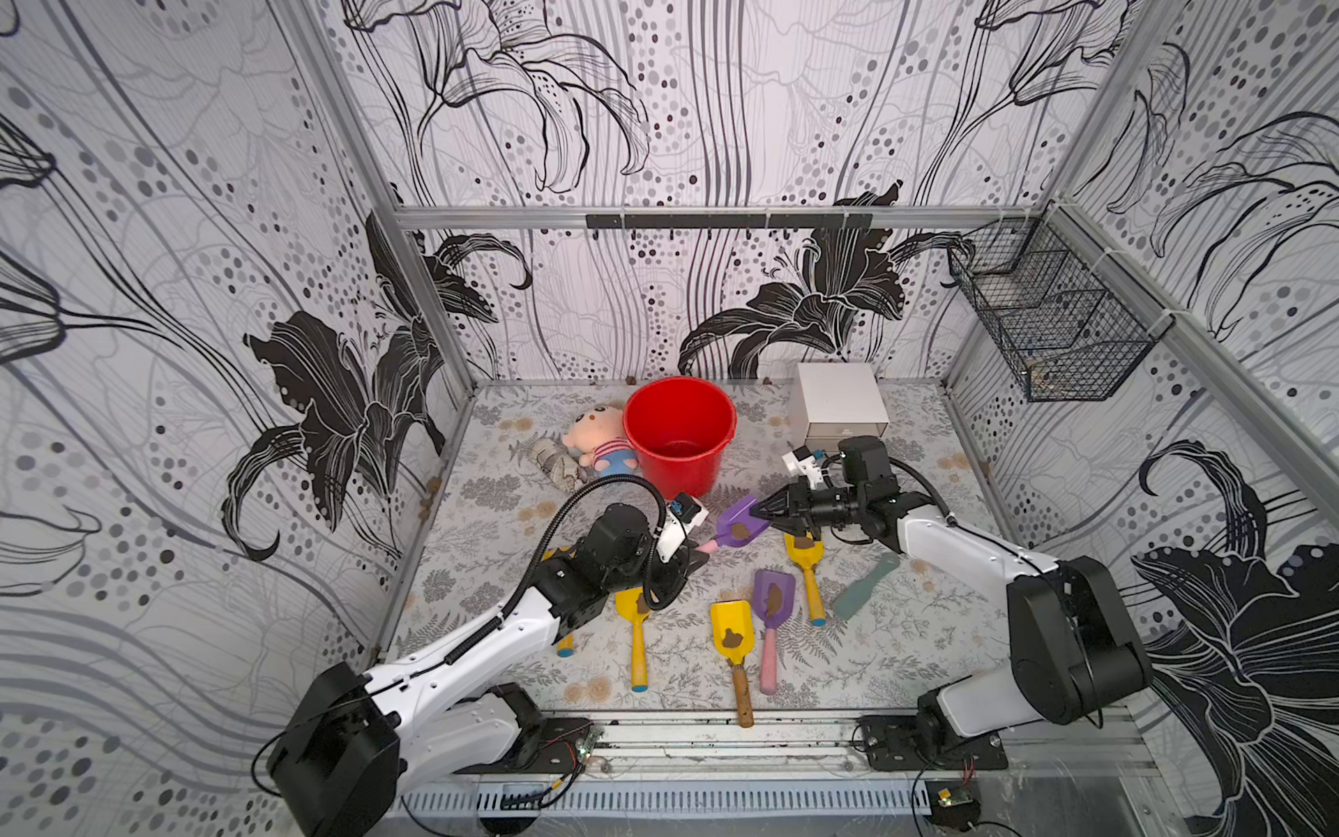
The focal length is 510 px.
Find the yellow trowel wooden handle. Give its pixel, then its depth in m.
(732, 623), 0.859 m
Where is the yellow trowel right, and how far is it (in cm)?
(807, 559), 94.1 cm
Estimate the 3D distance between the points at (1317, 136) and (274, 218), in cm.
123.9
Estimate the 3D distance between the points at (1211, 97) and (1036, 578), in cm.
69.5
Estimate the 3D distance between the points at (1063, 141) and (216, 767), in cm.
153.2
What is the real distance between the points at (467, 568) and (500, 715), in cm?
37.3
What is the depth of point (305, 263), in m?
0.740
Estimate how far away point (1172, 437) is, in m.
0.713
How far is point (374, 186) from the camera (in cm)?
86.7
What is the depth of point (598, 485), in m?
0.606
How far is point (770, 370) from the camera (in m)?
1.251
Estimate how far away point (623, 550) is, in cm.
61.6
